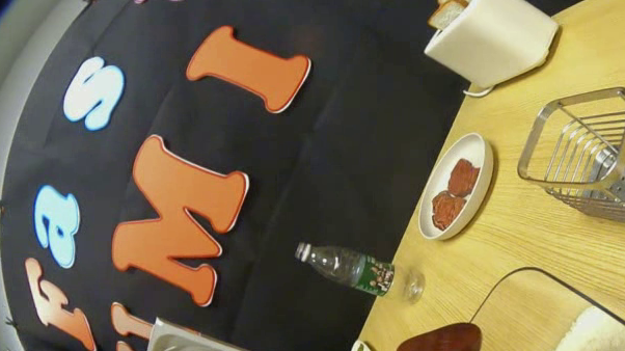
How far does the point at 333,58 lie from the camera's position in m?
0.718

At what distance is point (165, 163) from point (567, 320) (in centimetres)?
78.2

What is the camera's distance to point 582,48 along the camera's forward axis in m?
0.287

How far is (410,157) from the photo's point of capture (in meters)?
0.715

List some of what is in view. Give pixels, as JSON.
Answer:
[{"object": "holder", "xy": [608, 158]}]

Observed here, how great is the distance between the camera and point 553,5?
21.97 inches

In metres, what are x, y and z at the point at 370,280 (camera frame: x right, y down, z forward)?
(0.082, 0.183, 0.483)

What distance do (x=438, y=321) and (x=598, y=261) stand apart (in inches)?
10.94

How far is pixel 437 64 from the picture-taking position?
0.710 m

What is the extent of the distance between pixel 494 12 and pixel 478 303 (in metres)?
0.425

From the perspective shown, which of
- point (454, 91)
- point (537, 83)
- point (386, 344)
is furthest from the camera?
point (454, 91)

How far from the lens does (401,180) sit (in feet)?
2.349

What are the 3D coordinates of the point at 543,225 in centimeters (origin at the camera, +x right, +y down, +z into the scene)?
(22.1, 5.4, 26.1)

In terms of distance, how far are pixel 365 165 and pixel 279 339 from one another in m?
0.518

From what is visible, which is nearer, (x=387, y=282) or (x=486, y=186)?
(x=486, y=186)

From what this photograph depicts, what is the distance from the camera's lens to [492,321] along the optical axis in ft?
0.888

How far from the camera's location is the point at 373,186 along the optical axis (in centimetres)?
71.8

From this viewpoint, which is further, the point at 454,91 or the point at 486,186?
the point at 454,91
